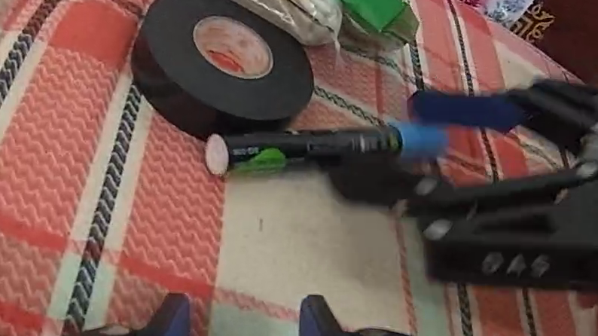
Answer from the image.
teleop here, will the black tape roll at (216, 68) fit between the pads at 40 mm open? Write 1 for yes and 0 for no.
0

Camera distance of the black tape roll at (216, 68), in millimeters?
217

